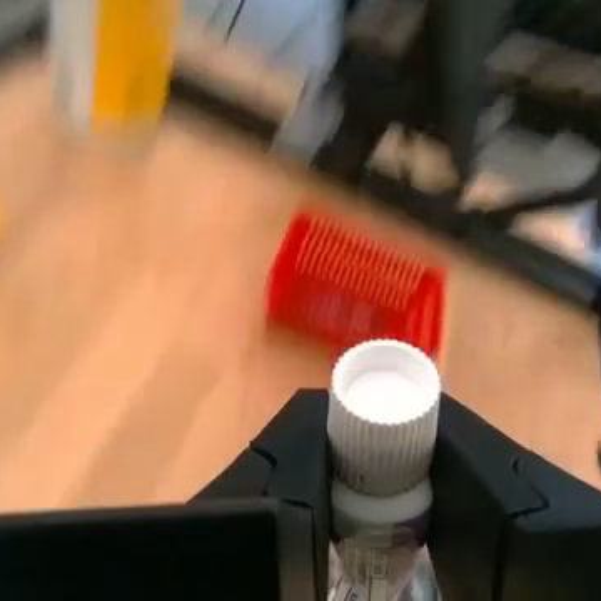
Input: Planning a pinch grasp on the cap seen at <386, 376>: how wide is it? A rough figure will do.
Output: 16 millimeters
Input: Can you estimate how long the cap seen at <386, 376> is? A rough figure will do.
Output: 24 millimeters
